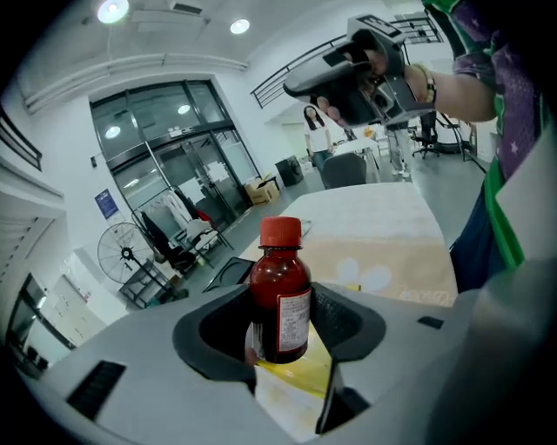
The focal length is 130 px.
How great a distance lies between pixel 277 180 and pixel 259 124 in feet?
7.540

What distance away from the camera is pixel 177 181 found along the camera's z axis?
102.79 inches

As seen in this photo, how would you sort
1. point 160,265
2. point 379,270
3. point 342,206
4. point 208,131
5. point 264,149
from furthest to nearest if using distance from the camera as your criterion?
point 264,149, point 208,131, point 160,265, point 342,206, point 379,270

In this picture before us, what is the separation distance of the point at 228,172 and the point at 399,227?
413.5cm

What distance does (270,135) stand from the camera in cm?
470.1

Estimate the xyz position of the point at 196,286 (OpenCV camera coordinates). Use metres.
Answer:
(-1.359, 1.096, 1.852)

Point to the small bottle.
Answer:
(280, 295)

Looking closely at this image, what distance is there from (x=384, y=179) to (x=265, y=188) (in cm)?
288.8

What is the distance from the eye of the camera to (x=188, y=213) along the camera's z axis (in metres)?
2.257

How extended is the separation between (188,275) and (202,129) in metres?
3.736

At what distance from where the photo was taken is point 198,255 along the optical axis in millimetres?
2499

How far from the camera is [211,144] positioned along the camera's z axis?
128.10 inches

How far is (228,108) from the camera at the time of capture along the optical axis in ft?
11.204

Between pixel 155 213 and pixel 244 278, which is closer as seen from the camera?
pixel 244 278

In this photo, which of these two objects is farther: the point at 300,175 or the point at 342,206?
the point at 300,175

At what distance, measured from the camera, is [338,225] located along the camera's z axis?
0.486 meters

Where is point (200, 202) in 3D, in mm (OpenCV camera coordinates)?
(-1969, -482, 3057)

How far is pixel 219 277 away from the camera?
38.0 cm
